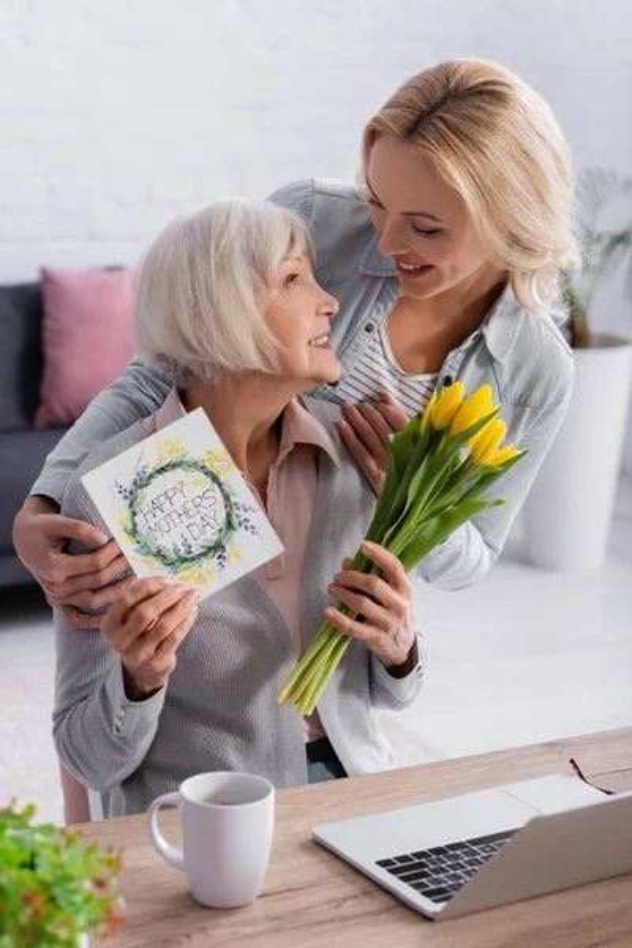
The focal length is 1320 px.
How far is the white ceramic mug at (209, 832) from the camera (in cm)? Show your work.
Edges: (218, 771), (218, 909)
True size ≈ 11.4 cm
Size in pixels = 909 - 771 = 138 px
Depth = focal length · true size / size in pixels = 1320 · 11.4 / 138 = 109.0 cm
